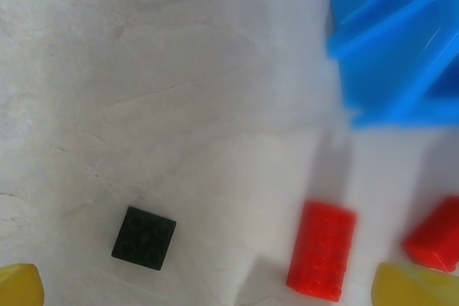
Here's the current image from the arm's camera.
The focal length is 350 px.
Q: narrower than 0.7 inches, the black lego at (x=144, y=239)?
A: No.
